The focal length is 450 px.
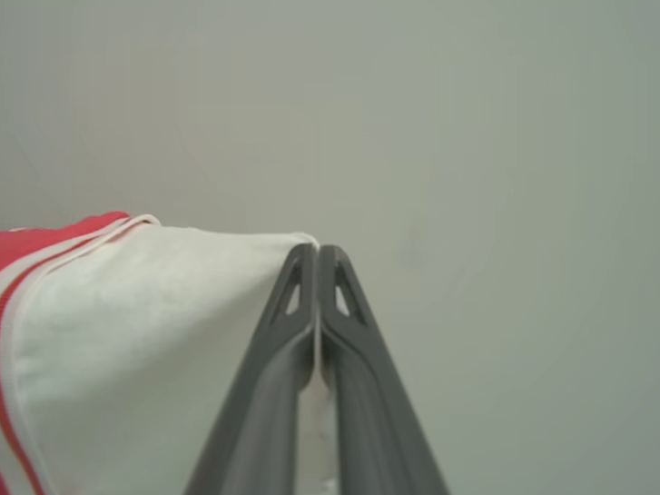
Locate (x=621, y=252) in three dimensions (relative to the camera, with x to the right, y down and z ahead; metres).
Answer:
(0.212, 0.004, 0.333)

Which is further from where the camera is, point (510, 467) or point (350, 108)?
point (510, 467)

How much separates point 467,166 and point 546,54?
0.292 feet

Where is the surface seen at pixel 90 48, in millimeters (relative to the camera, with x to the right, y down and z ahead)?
(-184, -152, 318)

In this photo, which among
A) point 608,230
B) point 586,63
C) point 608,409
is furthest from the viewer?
point 608,409

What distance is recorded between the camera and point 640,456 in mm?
385

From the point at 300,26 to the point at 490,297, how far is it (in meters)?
0.25

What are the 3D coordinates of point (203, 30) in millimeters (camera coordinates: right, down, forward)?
(-91, -157, 305)

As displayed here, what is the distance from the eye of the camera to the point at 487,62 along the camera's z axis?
0.30m

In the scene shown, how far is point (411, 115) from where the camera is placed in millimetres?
313

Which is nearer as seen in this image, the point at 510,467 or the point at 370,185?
the point at 370,185

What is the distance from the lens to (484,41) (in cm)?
29.5

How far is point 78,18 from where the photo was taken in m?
0.31

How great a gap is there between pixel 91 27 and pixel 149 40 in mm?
48

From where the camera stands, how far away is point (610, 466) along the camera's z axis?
1.282 feet

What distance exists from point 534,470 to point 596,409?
7.8cm

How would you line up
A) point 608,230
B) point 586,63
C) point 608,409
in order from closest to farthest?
point 586,63
point 608,230
point 608,409

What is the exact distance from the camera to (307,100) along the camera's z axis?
0.32 m

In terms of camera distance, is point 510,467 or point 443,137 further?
point 510,467

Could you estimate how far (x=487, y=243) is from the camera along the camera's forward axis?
341mm

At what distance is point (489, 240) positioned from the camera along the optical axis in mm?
340

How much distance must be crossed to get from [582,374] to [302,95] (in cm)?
30.6

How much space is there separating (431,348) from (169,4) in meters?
0.33
